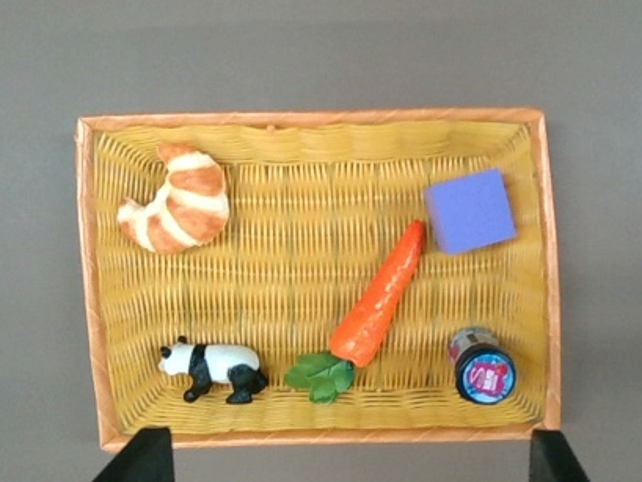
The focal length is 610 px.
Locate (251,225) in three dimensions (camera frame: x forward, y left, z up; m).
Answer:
(0.580, 0.063, 0.015)

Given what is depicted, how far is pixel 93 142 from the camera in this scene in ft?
1.758

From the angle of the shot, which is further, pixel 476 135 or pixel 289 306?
pixel 289 306

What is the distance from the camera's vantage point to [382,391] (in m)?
0.576

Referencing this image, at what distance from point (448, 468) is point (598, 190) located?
30.4 cm

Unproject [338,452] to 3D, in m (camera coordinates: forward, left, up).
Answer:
(0.586, -0.018, -0.203)

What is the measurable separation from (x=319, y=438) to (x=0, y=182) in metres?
0.380

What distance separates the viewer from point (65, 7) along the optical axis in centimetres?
59.2

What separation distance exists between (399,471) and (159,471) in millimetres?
479

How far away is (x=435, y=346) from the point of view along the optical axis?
0.566 metres

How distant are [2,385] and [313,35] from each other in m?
0.442

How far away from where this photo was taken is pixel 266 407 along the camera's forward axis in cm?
56.4

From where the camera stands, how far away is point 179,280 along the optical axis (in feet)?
1.924

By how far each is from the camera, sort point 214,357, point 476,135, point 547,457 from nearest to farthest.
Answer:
point 547,457, point 476,135, point 214,357

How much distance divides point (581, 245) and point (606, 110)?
0.431 ft

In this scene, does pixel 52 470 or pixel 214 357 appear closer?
pixel 214 357

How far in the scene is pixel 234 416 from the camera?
1.816ft

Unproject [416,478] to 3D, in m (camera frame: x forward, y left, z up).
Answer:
(0.580, -0.093, -0.229)

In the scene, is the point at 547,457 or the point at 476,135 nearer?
the point at 547,457

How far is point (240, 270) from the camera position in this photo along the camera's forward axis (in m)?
0.582

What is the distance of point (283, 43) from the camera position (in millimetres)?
576

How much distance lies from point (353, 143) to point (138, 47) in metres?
0.225

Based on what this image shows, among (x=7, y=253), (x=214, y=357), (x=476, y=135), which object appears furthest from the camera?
(x=7, y=253)
